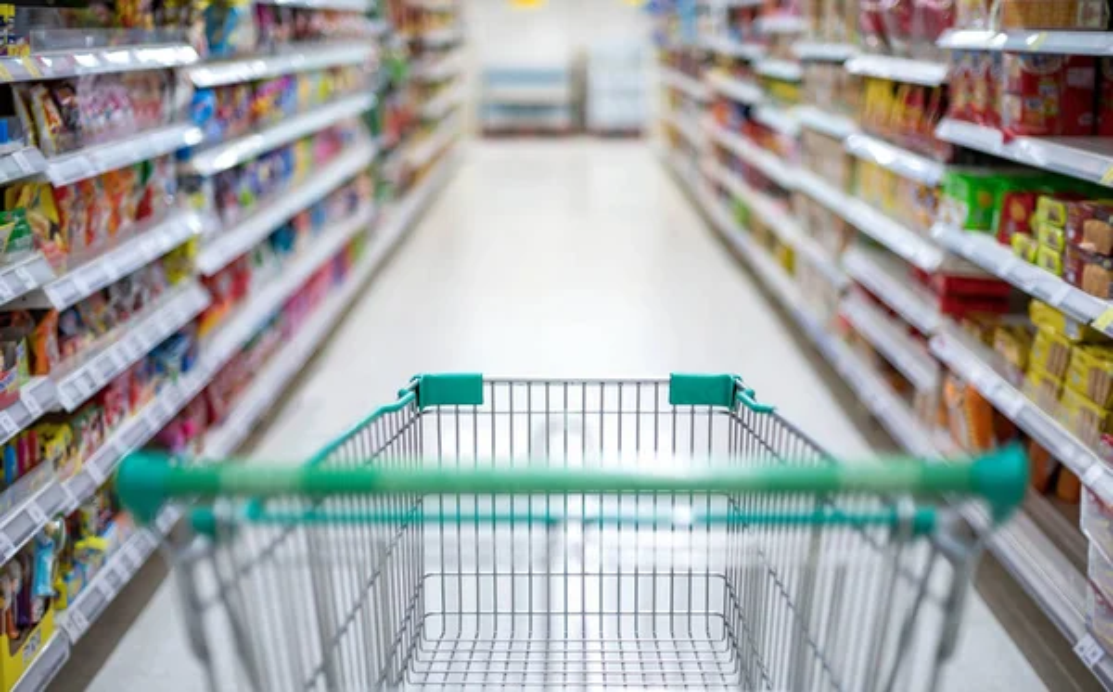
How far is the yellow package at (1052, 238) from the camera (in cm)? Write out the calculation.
Endpoints: (1038, 222), (1062, 251)
True size ~ 10.0 cm
Apparent size = sqrt((1062 - 1038)**2 + (251 - 222)**2) = 38 px
Focal length ~ 1090 px
Depth = focal length * true size / apparent size = 1090 * 10.0 / 38 = 286.8 cm
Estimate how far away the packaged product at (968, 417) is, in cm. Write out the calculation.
Endpoints: (952, 374), (966, 450)
True size ~ 24.4 cm
Apparent size = sqrt((966 - 952)**2 + (450 - 374)**2) = 77 px
Depth = focal length * true size / apparent size = 1090 * 24.4 / 77 = 345.4 cm
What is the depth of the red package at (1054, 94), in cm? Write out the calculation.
Endpoints: (1000, 94), (1096, 94)
True size ~ 26.8 cm
Apparent size = 1096 - 1000 = 96 px
Depth = focal length * true size / apparent size = 1090 * 26.8 / 96 = 304.3 cm
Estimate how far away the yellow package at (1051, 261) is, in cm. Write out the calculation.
Endpoints: (1036, 241), (1061, 275)
True size ~ 11.0 cm
Apparent size = sqrt((1061 - 1036)**2 + (275 - 241)**2) = 42 px
Depth = focal length * true size / apparent size = 1090 * 11.0 / 42 = 285.5 cm
